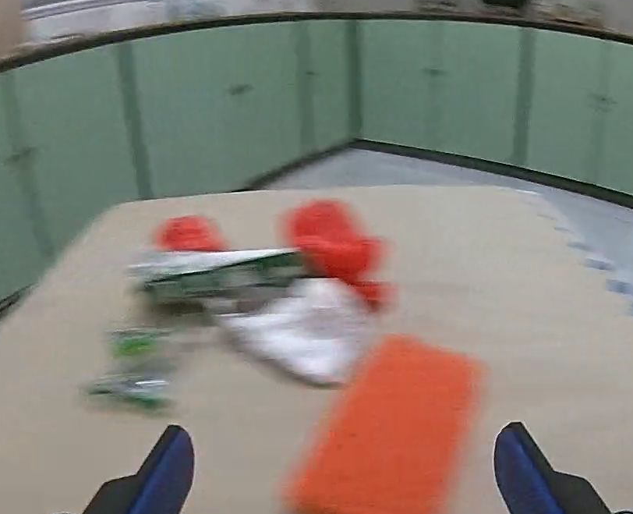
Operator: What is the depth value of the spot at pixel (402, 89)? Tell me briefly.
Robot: Estimated at 2.30 m.
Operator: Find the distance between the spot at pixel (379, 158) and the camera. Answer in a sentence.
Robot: It's about 2.43 m away.
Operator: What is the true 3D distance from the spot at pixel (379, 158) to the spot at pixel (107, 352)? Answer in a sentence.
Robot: I get 2.24 m.
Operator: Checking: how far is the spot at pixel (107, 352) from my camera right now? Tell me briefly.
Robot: Roughly 0.33 m from the viewpoint.
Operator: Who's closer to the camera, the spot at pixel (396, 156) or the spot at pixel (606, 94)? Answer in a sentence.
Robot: That's the spot at pixel (606, 94).
